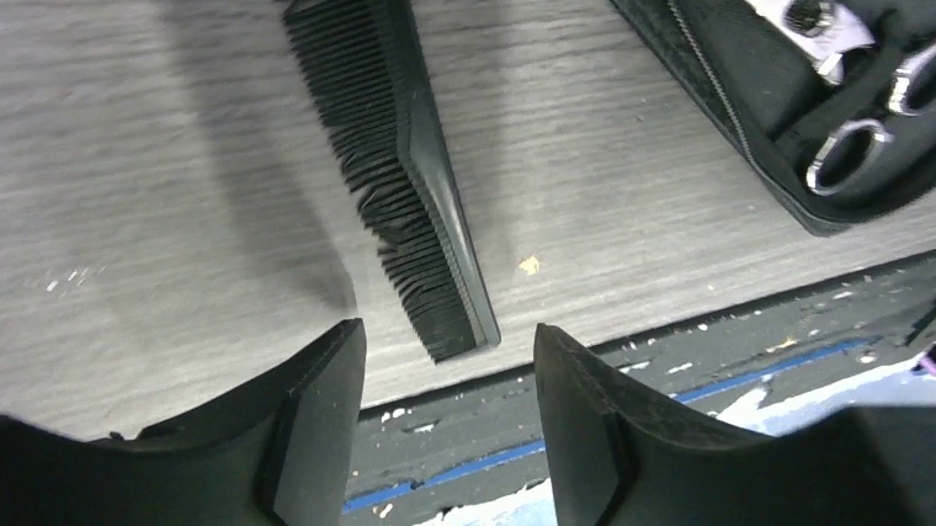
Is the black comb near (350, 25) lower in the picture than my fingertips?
No.

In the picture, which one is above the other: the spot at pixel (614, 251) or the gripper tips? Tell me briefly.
The spot at pixel (614, 251) appears above the gripper tips in the picture.

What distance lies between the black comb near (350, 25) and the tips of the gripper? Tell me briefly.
83 millimetres away.

